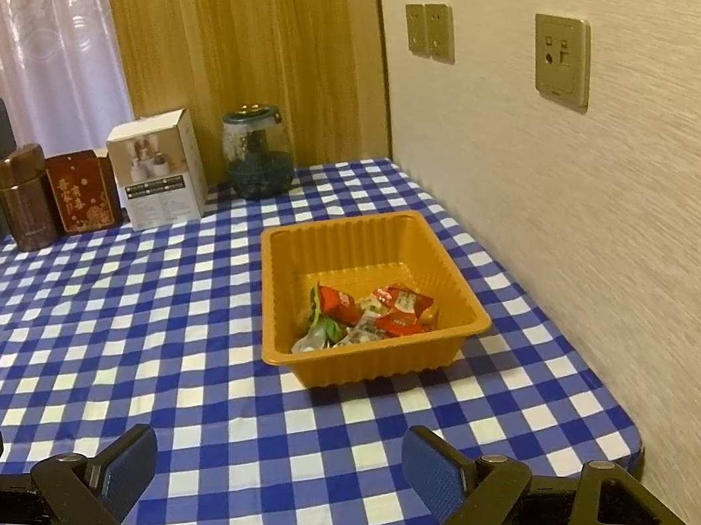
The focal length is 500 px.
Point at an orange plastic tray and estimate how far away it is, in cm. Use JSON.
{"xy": [355, 255], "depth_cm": 65.4}
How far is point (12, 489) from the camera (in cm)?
8.1
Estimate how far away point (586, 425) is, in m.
0.384
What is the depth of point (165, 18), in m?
0.782
